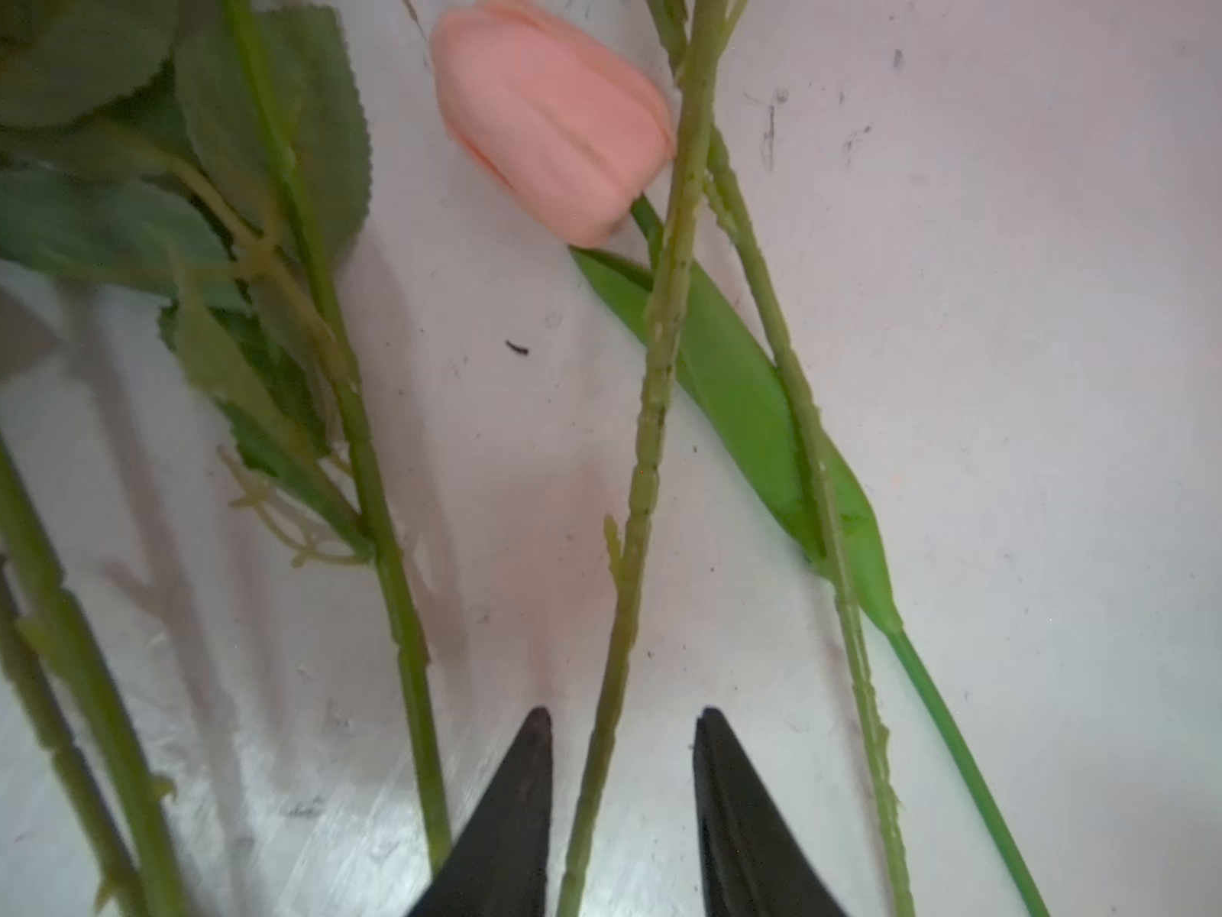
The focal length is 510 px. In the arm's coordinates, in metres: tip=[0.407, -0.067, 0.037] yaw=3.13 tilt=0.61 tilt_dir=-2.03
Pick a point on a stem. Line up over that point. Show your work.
Stem: at (407, 632)
Where the gripper would land: (585, 694)
Error right in the picture ≈ -0.038 m
Error up in the picture ≈ 0.018 m
Picture right, in the arm's axes = (cos(yaw), sin(yaw)) = (cos(3.13), sin(3.13)) = (-1.000, 0.012)
Picture up, in the arm's axes = (-sin(yaw), cos(yaw)) = (-0.012, -1.000)
Move = error right * picture right + error up * picture up = -0.038 * (-1.000, 0.012) + 0.018 * (-0.012, -1.000) = (0.038, -0.018) m
Goal = tip + move = (0.407, -0.067) + (0.038, -0.018) = (0.445, -0.085) m
Length of the move = sqrt(0.038^2 + (-0.018)^2) = 0.042 m
Lined up before the move (within 0.02 m)? 0.042 >= 0.02, so no
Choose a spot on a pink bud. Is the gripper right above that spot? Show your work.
Pink bud: at (554, 112)
Where the gripper would land: (585, 694)
Error right in the picture ≈ -0.013 m
Error up in the picture ≈ 0.107 m
Picture right, in the arm's axes = (cos(yaw), sin(yaw)) = (cos(3.13), sin(3.13)) = (-1.000, 0.012)
Picture up, in the arm's axes = (-sin(yaw), cos(yaw)) = (-0.012, -1.000)
Move = error right * picture right + error up * picture up = -0.013 * (-1.000, 0.012) + 0.107 * (-0.012, -1.000) = (0.012, -0.107) m
Goal = tip + move = (0.407, -0.067) + (0.012, -0.107) = (0.419, -0.174) m
Length of the move = sqrt(0.012^2 + (-0.107)^2) = 0.108 m
Lined up (within 0.02 m)? 0.108 >= 0.02, so no
